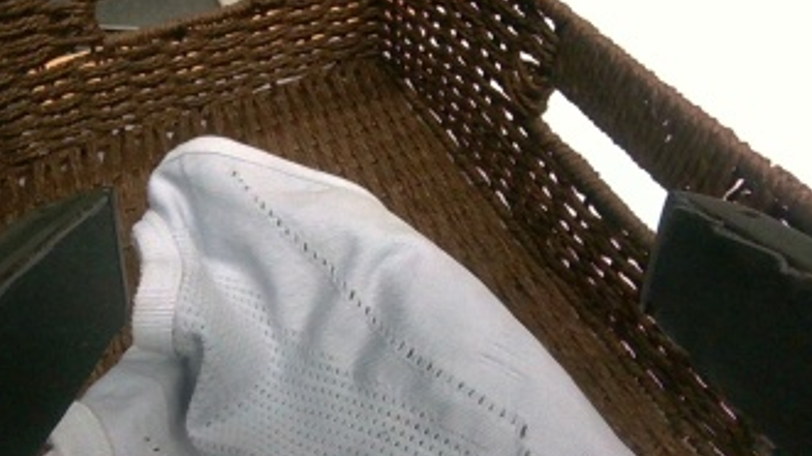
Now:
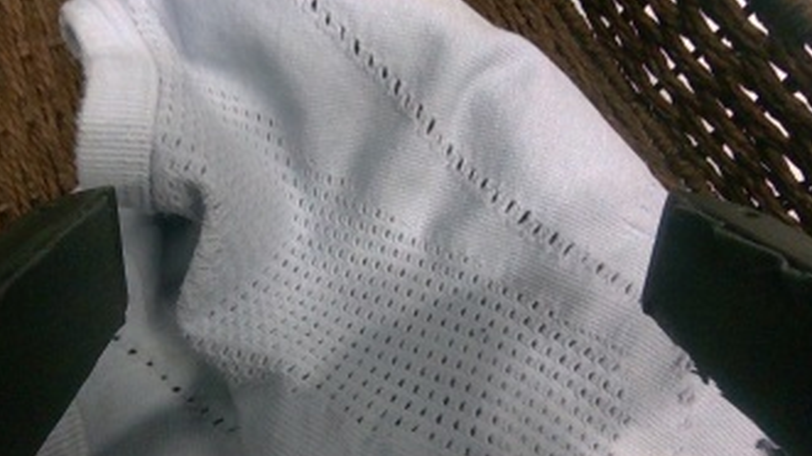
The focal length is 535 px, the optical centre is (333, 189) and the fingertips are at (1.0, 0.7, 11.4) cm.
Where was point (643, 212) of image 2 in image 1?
[495, 347]
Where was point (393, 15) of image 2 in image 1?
[326, 226]
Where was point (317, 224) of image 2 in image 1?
[286, 364]
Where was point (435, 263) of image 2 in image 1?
[359, 388]
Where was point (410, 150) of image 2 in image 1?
[340, 311]
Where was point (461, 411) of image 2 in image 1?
out of view
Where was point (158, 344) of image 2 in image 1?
[175, 449]
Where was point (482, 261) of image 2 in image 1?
[387, 385]
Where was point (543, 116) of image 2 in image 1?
[425, 285]
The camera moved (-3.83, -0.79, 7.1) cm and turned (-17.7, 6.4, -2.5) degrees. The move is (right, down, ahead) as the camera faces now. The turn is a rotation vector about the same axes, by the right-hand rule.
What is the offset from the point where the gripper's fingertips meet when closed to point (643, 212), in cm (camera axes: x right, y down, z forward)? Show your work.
Same point in image 1: (495, 347)
Lens distortion: small
With the camera's turn undone = (495, 347) rotated by (17.7, -6.4, 2.5) degrees = (423, 181)
Shift in x = 423 - 643 = -220 px
Pixels from centre = 423 - 333 = 90 px
Depth = (focal length · move right - pixels from centre · move ahead) / shift = (535 · (-3.83) - 90 · 7.1) / (-220) = (-2049.05 - 639) / (-220) = -2688.05 / (-220) = 12.2 cm
Right of the camera = (x - centre x) · depth / focal length = (643 - 333) · 12.2 / 535 = 7.1 cm
Down from the camera = (y - centre y) · depth / focal length = (212 - 189) · 12.2 / 535 = 0.5 cm
From the fingertips = (right, down, depth) - fingertips = (7.1, 0.5, 12.2) - (1.0, 0.7, 11.4) = (6.1, -0.2, 0.8) cm
Between the fingers? no
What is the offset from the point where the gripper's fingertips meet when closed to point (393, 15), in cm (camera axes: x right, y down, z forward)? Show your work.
Same point in image 1: (326, 226)
Lens distortion: small
With the camera's turn undone = (326, 226) rotated by (17.7, -6.4, 2.5) degrees = (266, 56)
Shift in x = 266 - 393 = -127 px
Pixels from centre = 266 - 333 = -67 px
Depth = (focal length · move right - pixels from centre · move ahead) / shift = (535 · (-3.83) - (-67) · 7.1) / (-127) = (-2049.05 - (-475.7)) / (-127) = -1573.35 / (-127) = 12.4 cm
Right of the camera = (x - centre x) · depth / focal length = (393 - 333) · 12.4 / 535 = 1.4 cm
Down from the camera = (y - centre y) · depth / focal length = (15 - 189) · 12.4 / 535 = -4.0 cm
From the fingertips = (right, down, depth) - fingertips = (1.4, -4.0, 12.4) - (1.0, 0.7, 11.4) = (0.4, -4.7, 1.0) cm
Between the fingers? no
